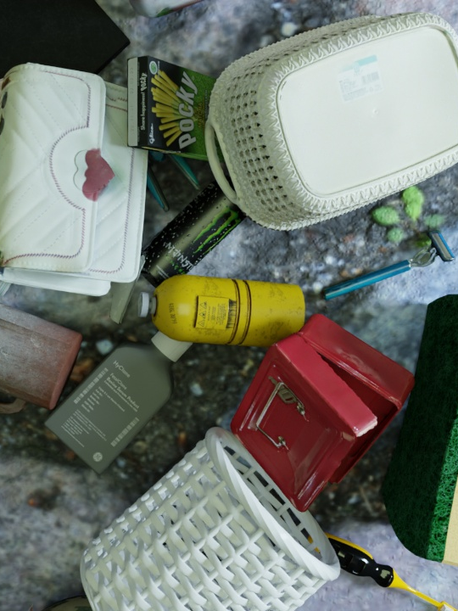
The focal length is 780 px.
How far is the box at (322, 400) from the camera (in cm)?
78.1
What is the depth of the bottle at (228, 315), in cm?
80.2
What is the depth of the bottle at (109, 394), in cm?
84.3
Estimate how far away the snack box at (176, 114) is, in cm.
77.5
